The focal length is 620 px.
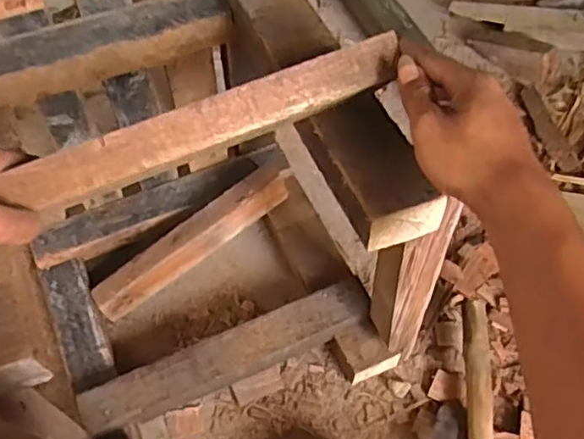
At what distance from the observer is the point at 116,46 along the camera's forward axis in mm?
601

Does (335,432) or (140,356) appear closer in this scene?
(335,432)

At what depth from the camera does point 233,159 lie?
34.55 inches

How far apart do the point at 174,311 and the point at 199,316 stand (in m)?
0.035

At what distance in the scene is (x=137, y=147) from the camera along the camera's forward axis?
420mm

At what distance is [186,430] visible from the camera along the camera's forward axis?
73.4 centimetres

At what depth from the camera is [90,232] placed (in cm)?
83.6

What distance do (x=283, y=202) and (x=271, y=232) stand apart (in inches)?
1.84

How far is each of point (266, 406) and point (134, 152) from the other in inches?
16.99

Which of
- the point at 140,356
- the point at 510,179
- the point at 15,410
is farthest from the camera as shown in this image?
the point at 140,356

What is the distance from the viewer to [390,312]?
0.645m

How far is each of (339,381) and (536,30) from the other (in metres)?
0.692

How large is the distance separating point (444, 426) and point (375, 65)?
443 millimetres

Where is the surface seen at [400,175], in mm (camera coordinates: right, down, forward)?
(81, -32, 465)

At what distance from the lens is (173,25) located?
617mm

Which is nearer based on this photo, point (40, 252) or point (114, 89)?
point (114, 89)

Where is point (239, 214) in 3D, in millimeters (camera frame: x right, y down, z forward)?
(-71, -6, 821)

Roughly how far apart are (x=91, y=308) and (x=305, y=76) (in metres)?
0.486

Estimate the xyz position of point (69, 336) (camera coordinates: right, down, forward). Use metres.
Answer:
(-0.279, 0.147, 0.760)

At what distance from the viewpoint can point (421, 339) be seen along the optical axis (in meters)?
0.789

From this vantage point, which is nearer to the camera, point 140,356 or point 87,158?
point 87,158

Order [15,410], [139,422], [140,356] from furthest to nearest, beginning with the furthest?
[140,356] → [139,422] → [15,410]

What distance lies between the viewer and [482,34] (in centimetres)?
108.6
